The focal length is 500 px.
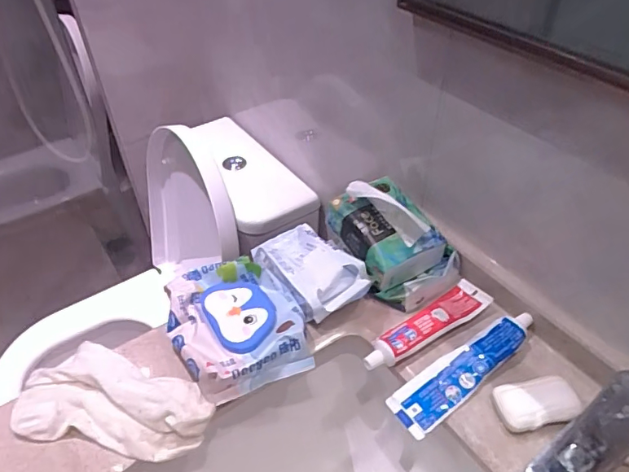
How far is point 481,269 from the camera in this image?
620mm

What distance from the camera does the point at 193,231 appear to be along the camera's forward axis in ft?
4.115

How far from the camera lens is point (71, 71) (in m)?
1.569

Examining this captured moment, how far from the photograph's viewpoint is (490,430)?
505 millimetres

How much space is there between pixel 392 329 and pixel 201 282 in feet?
0.782

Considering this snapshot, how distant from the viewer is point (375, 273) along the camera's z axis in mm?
610

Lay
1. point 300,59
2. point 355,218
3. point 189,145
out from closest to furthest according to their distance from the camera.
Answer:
point 355,218, point 189,145, point 300,59

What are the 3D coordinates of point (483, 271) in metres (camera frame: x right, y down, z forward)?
(0.211, 0.044, 0.619)

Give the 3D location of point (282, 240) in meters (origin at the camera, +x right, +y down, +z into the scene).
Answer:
(-0.045, 0.006, 0.687)

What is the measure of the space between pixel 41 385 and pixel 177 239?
0.768 m

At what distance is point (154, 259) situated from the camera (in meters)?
1.348

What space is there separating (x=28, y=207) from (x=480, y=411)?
167.2 centimetres

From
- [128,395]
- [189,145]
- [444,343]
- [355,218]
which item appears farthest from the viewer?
[189,145]

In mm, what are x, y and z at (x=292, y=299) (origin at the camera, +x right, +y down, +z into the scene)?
(-26, 75, 591)

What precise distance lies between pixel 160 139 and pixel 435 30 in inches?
27.47

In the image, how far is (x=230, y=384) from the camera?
49.6cm

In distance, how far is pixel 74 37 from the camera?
1461 mm

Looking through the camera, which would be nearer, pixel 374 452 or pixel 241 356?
pixel 241 356

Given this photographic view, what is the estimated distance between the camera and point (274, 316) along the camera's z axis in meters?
0.560

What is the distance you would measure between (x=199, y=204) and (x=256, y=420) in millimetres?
694

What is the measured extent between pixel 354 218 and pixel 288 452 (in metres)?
0.303

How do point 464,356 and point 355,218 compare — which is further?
point 355,218

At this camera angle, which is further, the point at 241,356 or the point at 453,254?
the point at 453,254
